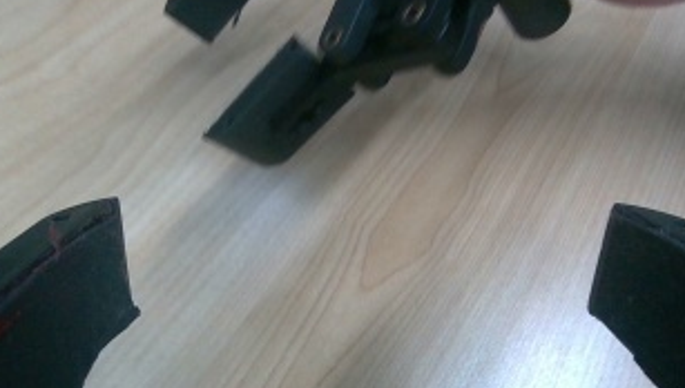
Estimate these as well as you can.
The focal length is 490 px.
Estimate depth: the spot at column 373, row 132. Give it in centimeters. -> 22.5 cm
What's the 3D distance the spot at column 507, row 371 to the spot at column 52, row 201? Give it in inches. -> 7.4 in
